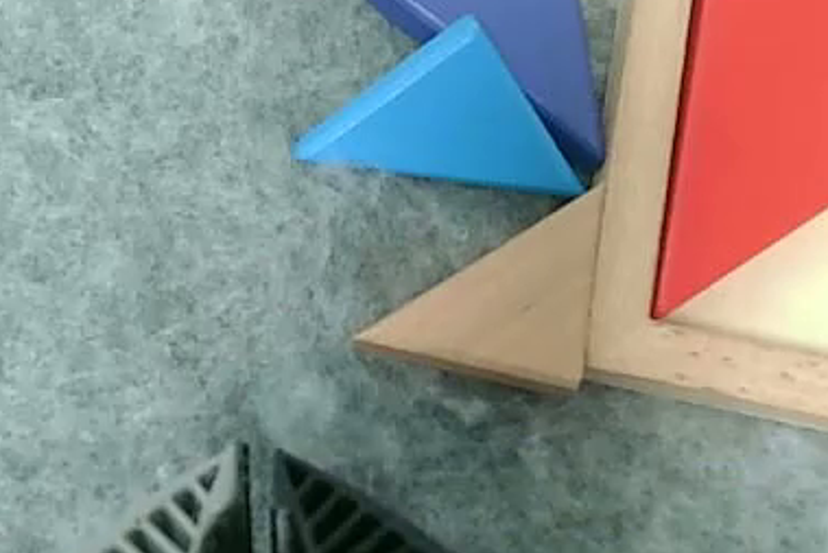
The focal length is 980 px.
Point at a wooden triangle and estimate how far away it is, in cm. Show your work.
Position in the image: (503, 315)
Opposite edges: (476, 262), (555, 391)
Size in pixels = sqrt((555 - 476)^2 + (391 - 262)^2) = 151 px
Actual size: about 2.3 cm
Depth = focal length * actual size / size in pixels = 980 * 2.3 / 151 = 14.9 cm
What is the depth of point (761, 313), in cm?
15.5
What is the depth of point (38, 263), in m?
0.15
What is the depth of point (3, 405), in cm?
14.4
